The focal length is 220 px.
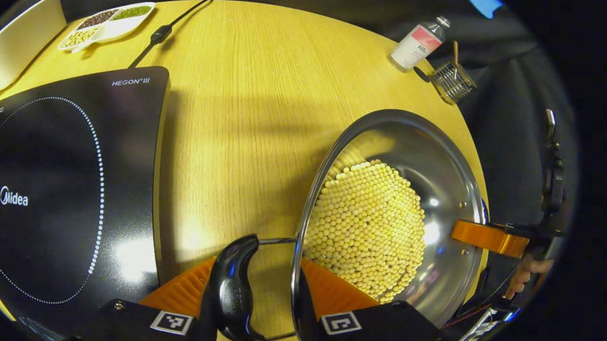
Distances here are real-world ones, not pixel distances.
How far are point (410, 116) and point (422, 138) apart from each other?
29 millimetres

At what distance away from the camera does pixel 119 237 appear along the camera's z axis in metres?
0.067

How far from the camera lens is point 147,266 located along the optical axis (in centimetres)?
7.0

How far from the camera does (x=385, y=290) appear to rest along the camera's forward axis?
0.519 feet

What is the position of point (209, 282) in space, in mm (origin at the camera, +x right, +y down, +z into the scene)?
(-45, 67, 89)

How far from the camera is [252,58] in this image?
17.0 centimetres

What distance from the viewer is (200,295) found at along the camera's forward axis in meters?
0.077

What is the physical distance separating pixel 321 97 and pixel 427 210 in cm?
17.1

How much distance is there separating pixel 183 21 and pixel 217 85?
12.5 cm

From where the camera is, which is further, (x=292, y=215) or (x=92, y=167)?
(x=292, y=215)

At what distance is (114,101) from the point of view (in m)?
0.078

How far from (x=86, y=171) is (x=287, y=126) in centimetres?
13.8

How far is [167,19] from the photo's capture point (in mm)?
146

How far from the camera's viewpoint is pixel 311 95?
182 mm

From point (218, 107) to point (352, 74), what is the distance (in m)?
0.159

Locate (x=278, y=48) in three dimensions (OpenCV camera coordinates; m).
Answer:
(-0.019, -0.142, 0.188)

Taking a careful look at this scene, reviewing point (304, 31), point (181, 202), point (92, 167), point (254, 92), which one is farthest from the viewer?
point (304, 31)

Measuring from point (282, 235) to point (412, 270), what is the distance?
0.147 meters

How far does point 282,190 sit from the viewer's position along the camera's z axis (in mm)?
146

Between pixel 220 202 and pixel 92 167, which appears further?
pixel 220 202

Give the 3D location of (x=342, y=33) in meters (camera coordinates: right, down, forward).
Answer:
(0.072, -0.228, 0.257)

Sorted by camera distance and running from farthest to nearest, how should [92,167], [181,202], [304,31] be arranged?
[304,31], [181,202], [92,167]

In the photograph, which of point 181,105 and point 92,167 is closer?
point 92,167
